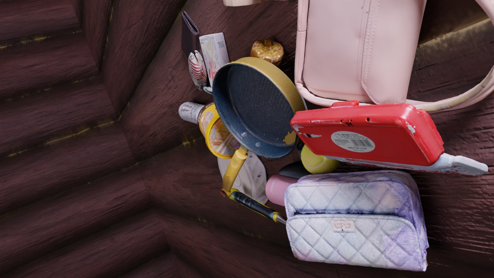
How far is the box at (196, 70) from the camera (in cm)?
90.3
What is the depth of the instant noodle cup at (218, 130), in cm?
84.1
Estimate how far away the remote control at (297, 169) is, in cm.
65.8
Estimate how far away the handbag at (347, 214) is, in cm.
51.8
